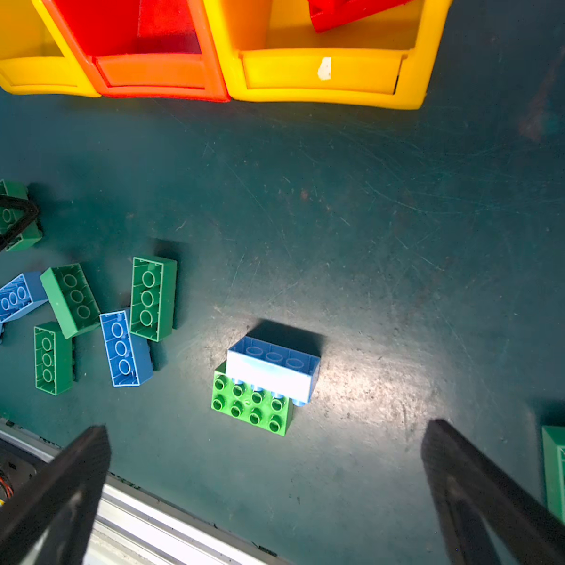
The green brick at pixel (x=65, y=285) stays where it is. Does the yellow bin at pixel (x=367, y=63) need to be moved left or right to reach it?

left

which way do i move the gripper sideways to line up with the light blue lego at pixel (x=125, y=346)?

left

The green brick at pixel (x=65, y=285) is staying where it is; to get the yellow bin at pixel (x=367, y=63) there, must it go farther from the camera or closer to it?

farther

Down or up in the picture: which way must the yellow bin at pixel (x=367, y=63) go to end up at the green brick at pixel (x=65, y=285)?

down

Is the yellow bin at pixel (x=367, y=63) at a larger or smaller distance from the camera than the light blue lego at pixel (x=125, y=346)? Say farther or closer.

closer

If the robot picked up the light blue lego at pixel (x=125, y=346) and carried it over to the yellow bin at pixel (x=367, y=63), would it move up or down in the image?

up

